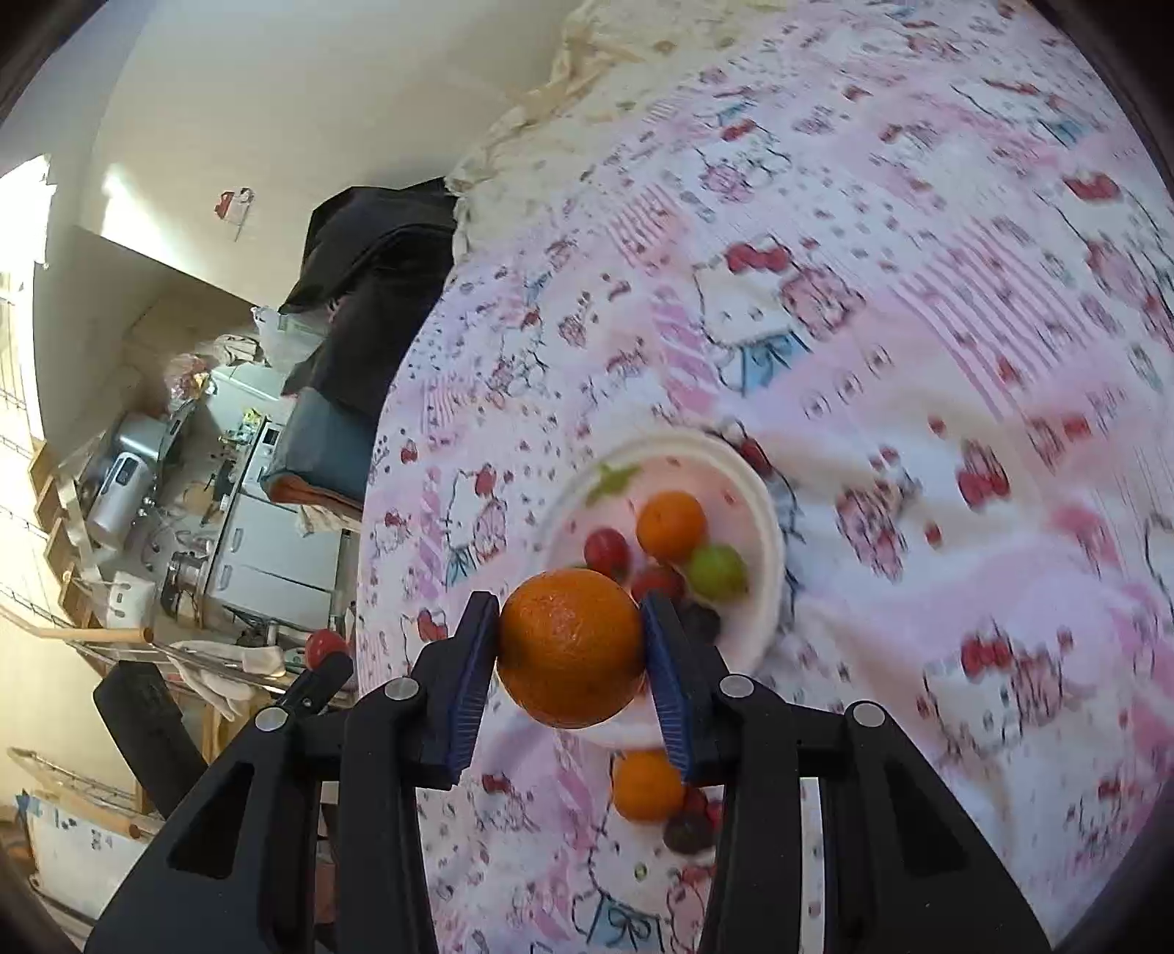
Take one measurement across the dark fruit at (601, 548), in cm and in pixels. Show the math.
Actual span ≈ 3.2 cm
Edges: (586, 541), (630, 562)
Span in pixels = √((630 − 586)² + (562 − 541)²) = 49 px
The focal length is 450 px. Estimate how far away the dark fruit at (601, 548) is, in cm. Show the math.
Distance = focal length × actual span / span in pixels = 450 × 3.2 / 49 = 29.4 cm
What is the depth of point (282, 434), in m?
0.590
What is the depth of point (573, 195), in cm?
62.0
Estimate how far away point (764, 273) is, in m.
0.264
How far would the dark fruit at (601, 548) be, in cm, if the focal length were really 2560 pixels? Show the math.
Distance = focal length × actual span / span in pixels = 2560 × 3.2 / 49 = 167.2 cm
